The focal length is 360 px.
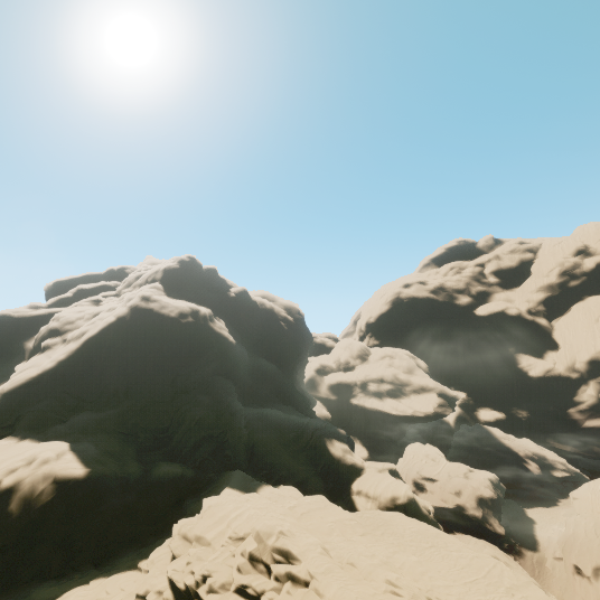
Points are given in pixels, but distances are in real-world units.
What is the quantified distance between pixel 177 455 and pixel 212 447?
3209 millimetres

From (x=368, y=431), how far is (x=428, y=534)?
52166 millimetres

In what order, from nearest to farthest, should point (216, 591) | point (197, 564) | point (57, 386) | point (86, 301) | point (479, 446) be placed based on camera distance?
point (216, 591) < point (197, 564) < point (57, 386) < point (86, 301) < point (479, 446)

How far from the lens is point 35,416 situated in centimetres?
3043

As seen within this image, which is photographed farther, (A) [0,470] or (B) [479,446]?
(B) [479,446]

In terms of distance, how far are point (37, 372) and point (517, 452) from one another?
78532 millimetres

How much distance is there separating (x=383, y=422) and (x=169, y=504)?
60.2 m

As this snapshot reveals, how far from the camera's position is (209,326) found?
43.9m

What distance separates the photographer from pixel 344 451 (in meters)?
44.1

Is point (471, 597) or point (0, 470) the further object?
point (0, 470)

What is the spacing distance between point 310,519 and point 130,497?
13.6m

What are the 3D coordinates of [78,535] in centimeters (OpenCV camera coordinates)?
(-1478, 1569, 2366)

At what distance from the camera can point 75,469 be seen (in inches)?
986

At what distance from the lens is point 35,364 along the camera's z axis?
34925 mm

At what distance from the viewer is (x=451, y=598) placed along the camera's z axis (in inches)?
793

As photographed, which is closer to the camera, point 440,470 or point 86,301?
point 86,301

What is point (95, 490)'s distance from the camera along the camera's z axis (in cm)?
2560

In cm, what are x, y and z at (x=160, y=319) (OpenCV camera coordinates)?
(-1637, 234, 4098)

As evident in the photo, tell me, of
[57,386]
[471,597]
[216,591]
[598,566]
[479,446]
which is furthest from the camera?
[479,446]

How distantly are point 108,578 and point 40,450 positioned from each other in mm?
10332

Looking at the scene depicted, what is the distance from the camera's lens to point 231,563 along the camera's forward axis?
18914 millimetres

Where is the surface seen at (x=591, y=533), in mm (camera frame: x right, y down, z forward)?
(32573, 26241, 43498)

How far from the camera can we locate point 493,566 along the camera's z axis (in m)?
24.9
